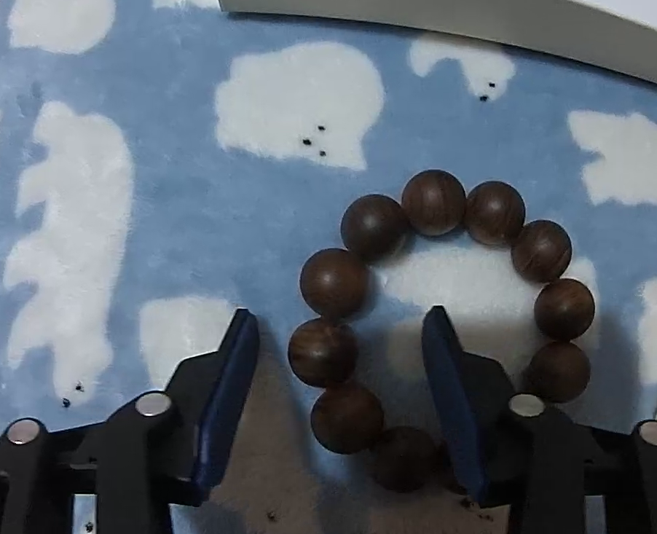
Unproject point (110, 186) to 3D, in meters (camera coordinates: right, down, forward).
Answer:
(-0.073, -0.025, 0.135)

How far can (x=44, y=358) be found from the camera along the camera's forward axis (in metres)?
0.123

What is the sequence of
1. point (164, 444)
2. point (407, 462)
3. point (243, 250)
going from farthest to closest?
point (243, 250)
point (407, 462)
point (164, 444)

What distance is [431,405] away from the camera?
0.420 ft

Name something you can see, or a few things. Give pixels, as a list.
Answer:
- wooden bead bracelet [334,283]

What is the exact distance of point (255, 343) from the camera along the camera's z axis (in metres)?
0.122

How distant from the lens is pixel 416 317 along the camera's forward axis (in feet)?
0.436

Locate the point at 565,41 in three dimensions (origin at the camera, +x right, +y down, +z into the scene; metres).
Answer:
(0.093, -0.085, 0.141)

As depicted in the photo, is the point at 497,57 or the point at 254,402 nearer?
the point at 254,402

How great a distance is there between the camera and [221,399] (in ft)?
0.289

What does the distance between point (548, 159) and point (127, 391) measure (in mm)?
161

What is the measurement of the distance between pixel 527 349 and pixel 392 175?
0.235ft

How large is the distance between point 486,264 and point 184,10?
0.147m

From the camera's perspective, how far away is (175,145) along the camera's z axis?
13.9cm

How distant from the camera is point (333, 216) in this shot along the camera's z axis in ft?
0.452

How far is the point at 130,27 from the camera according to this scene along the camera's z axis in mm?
147

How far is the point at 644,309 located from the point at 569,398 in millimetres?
51

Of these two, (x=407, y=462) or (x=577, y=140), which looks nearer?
(x=407, y=462)
